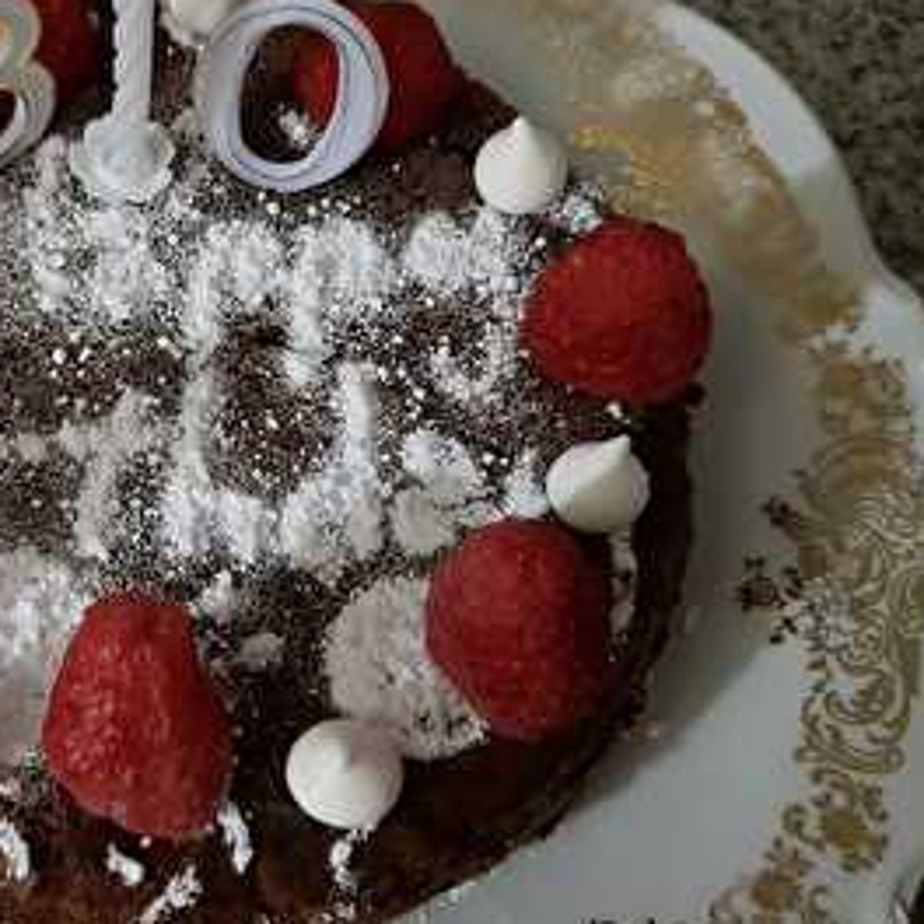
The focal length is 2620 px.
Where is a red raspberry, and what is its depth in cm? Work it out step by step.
Pixel: (138, 719)
Endpoints: (110, 596), (162, 834)
Size in pixels = sqrt((162 - 110)^2 + (834 - 596)^2) = 244 px
Actual size ≈ 3.3 cm
Distance = focal length * actual size / size in pixels = 2620 * 3.3 / 244 = 35.4 cm
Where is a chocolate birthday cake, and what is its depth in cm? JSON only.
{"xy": [152, 456], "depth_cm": 39.9}
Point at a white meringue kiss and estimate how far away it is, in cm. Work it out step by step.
Pixel: (344, 775)
Endpoints: (288, 754), (400, 792)
Size in pixels = sqrt((400 - 288)^2 + (792 - 754)^2) = 118 px
Actual size ≈ 1.7 cm
Distance = focal length * actual size / size in pixels = 2620 * 1.7 / 118 = 37.7 cm
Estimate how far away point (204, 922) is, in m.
0.373
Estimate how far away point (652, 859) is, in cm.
39.5
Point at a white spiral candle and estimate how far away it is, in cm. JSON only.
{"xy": [127, 127], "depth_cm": 41.0}
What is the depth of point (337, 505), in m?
0.395
